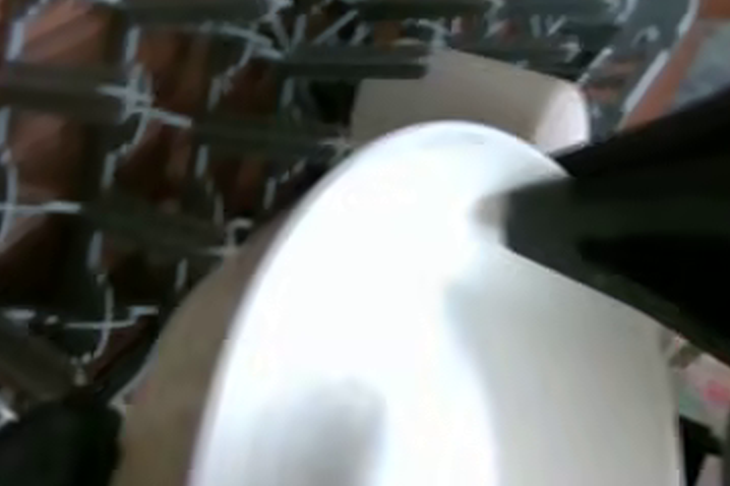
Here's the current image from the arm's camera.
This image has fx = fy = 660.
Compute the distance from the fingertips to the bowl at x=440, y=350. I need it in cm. 5.5
